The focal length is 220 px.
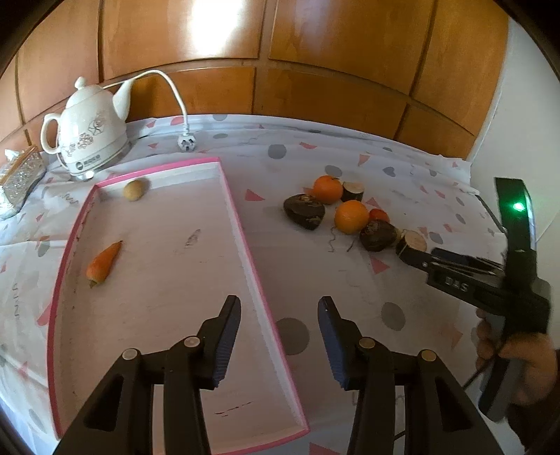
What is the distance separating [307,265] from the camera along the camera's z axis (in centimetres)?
20.5

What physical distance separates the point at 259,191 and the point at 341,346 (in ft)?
0.747

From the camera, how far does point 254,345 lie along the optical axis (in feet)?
0.477

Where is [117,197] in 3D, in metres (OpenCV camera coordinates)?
(-0.220, -0.062, 0.229)

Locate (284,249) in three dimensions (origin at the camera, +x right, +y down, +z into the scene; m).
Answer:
(0.007, 0.006, 0.214)

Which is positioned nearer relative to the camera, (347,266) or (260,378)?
(260,378)

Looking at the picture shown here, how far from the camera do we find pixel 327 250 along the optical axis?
0.223 meters

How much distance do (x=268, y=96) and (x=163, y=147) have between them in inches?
9.82

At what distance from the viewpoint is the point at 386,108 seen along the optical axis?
417mm

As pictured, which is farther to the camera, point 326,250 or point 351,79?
point 351,79

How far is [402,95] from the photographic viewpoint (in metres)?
0.384

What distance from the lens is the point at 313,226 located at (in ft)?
0.767

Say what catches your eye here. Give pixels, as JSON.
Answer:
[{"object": "wood panels", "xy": [224, 31]}]

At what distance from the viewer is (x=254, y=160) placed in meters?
0.315

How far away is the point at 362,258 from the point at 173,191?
24.2 cm

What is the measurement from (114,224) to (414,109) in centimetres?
69.2

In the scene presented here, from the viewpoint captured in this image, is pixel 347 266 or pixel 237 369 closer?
pixel 237 369

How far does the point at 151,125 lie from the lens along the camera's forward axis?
352mm
